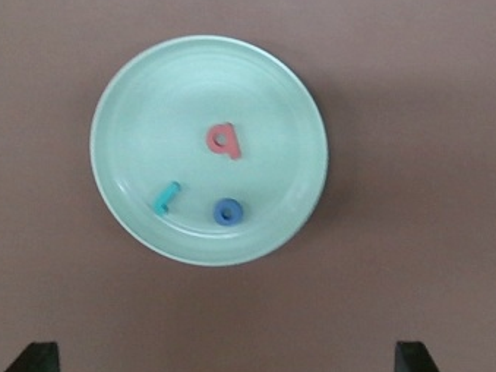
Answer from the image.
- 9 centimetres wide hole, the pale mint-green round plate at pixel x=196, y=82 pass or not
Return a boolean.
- false
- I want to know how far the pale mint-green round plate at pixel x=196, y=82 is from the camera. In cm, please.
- That's 48.2 centimetres.
